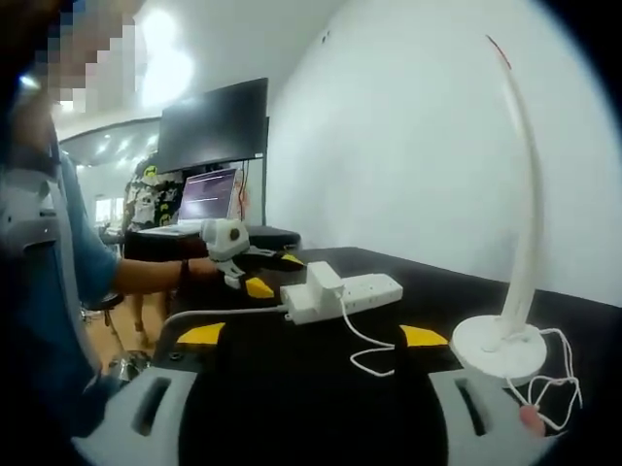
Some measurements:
From the viewpoint of this photo, the open laptop located at column 204, row 202 is 0.814 m away.
The depth gap between the monitor located at column 214, row 124 and the farther surface at column 275, row 178 is 1.507 m.
Relative to the camera, the surface at column 290, row 160 sits at a depth of 1.785 m.
The monitor located at column 214, row 124 and the open laptop located at column 204, row 202 are 0.345 m apart.
